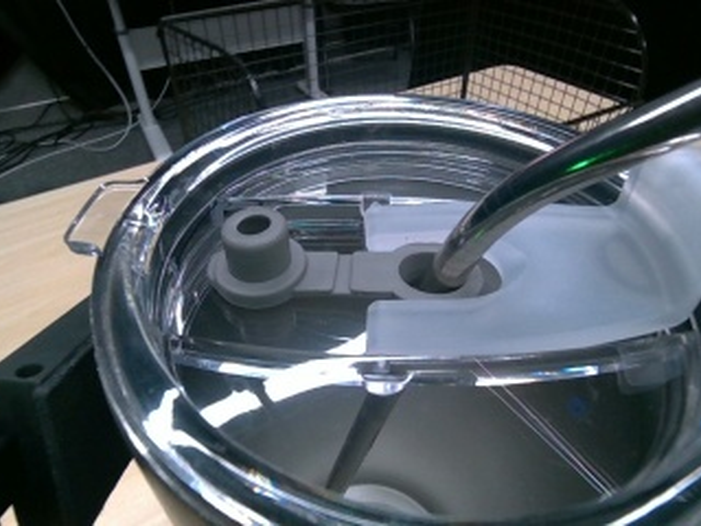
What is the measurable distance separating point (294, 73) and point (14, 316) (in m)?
2.416

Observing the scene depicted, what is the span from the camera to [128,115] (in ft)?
6.904

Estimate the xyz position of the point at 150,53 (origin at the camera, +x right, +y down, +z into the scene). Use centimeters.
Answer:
(-79.4, -83.1, 189.2)

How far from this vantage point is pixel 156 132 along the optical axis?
1.935 m

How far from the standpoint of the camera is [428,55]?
5.671 ft

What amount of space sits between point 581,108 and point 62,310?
63.4cm

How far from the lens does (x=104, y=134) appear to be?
2.027 meters

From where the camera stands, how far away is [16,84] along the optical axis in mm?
2005

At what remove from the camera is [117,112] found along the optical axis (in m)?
2.111

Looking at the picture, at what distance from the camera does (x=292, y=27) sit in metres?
2.095

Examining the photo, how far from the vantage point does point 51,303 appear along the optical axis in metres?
0.355

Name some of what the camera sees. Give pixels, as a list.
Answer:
- bent metal straw (618, 121)

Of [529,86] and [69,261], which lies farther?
[529,86]

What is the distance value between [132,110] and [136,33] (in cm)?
37.1

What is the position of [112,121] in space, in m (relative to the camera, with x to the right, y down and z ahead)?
(-1.054, -0.628, 2.122)

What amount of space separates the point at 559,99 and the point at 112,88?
1961 millimetres
